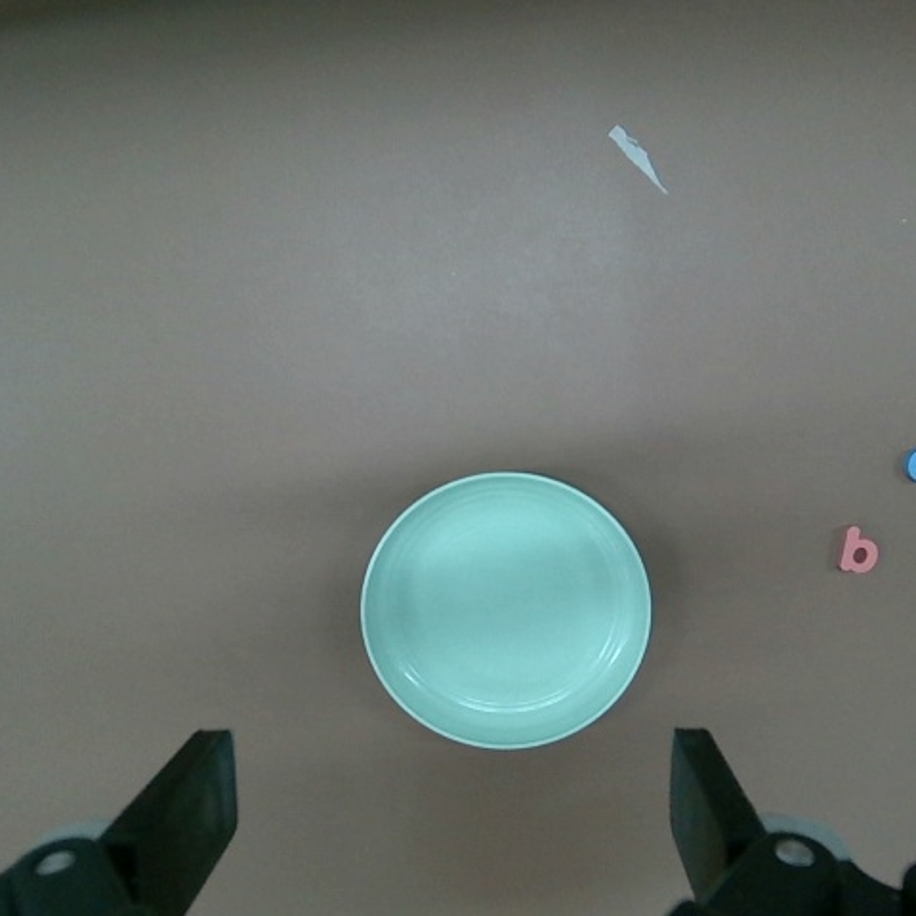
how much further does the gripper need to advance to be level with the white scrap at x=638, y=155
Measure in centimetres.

It's 34 cm.

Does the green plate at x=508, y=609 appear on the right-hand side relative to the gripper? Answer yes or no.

yes

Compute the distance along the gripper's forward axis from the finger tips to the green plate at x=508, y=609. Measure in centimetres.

About 36 cm along the axis.

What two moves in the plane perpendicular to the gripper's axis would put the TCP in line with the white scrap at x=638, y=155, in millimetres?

In the gripper's own frame, pointing the fingers straight at the white scrap at x=638, y=155 calls for a shift of 99 mm right and 238 mm up.

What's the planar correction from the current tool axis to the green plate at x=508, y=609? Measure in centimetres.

Move the gripper 1 cm right and 7 cm down.

